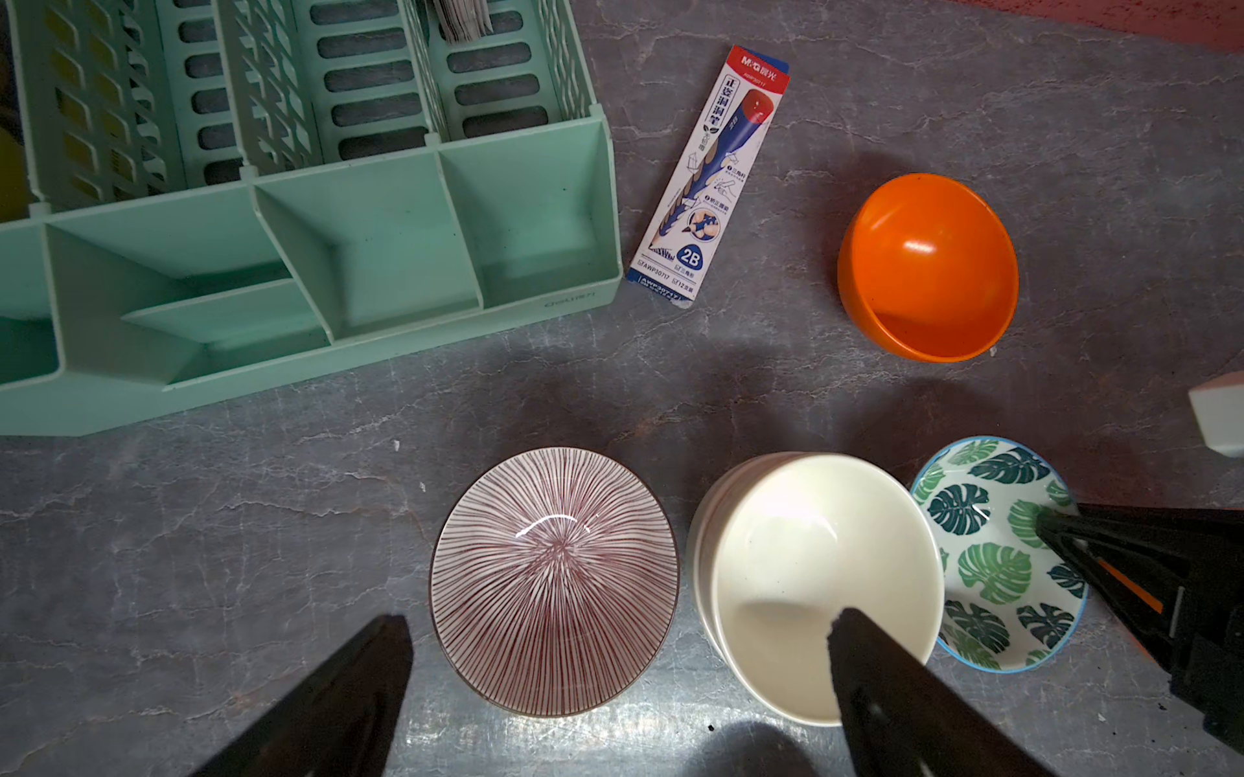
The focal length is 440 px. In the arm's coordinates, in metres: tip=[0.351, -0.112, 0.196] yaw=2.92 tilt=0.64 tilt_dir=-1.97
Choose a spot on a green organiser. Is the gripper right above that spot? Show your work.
Green organiser: pixel (227, 257)
Going straight down, the gripper lands at: (583, 526)
Gap right in the picture ≈ -0.191 m
Gap up in the picture ≈ 0.135 m
Picture right, in the arm's axes = (cos(yaw), sin(yaw)) = (cos(2.92), sin(2.92)) = (-0.976, 0.220)
Picture up, in the arm's axes = (-sin(yaw), cos(yaw)) = (-0.220, -0.976)
Move = gap right · picture right + gap up · picture up = -0.191 · (-0.976, 0.220) + 0.135 · (-0.220, -0.976) = (0.157, -0.174) m
Goal = tip + move = (0.351, -0.112) + (0.157, -0.174) = (0.508, -0.286) m
Length of the move = √(0.157² + (-0.174)²) = 0.234 m
Lined up (within 0.02 m)? 0.234 ≥ 0.02, so no
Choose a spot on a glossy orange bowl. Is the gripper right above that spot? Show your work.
Glossy orange bowl: pixel (926, 257)
Going straight down, the gripper lands at: (583, 526)
Gap right in the picture ≈ 0.236 m
Gap up in the picture ≈ 0.163 m
Picture right, in the arm's axes = (cos(yaw), sin(yaw)) = (cos(2.92), sin(2.92)) = (-0.976, 0.220)
Picture up, in the arm's axes = (-sin(yaw), cos(yaw)) = (-0.220, -0.976)
Move = gap right · picture right + gap up · picture up = 0.236 · (-0.976, 0.220) + 0.163 · (-0.220, -0.976) = (-0.266, -0.107) m
Goal = tip + move = (0.351, -0.112) + (-0.266, -0.107) = (0.085, -0.219) m
Length of the move = √((-0.266)² + (-0.107)²) = 0.287 m
Lined up (within 0.02 m)? 0.287 ≥ 0.02, so no
